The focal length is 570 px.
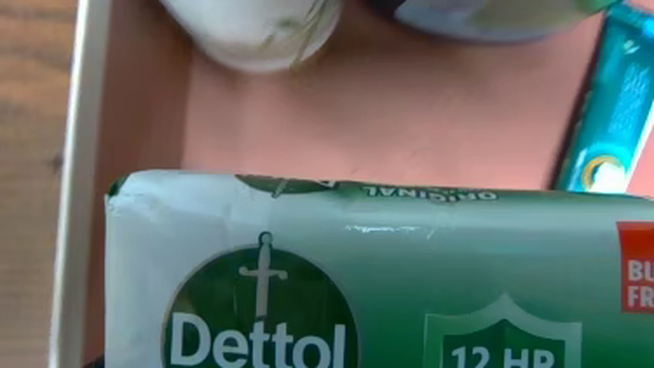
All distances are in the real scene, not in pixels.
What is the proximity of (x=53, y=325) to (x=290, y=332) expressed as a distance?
0.208ft

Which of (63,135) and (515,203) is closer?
(515,203)

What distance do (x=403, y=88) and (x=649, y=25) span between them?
0.310ft

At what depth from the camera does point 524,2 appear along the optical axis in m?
0.143

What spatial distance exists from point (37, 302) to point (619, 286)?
19.4 cm

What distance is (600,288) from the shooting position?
7.5 centimetres

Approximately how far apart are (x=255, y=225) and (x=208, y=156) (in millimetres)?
132

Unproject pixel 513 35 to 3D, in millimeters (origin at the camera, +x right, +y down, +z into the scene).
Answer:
(62, -49, 181)

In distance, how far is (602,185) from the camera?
7.77 inches

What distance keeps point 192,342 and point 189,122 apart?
0.445ft

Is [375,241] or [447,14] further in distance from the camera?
[447,14]

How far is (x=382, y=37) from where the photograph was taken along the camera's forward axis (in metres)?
0.206

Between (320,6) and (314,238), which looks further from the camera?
(320,6)

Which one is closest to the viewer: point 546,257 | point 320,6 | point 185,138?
point 546,257

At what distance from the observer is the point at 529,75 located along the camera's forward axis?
207 millimetres

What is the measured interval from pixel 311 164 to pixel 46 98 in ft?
0.308

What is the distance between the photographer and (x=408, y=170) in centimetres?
20.8

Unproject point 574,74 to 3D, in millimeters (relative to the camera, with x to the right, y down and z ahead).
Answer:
(95, -42, 208)

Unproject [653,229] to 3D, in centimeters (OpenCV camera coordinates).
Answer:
(4.5, 0.6, 7.5)

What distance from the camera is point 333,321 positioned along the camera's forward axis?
7.7cm

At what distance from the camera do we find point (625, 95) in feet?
0.641

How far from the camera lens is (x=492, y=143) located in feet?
0.682

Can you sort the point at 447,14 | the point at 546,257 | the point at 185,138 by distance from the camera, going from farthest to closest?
the point at 185,138 > the point at 447,14 > the point at 546,257
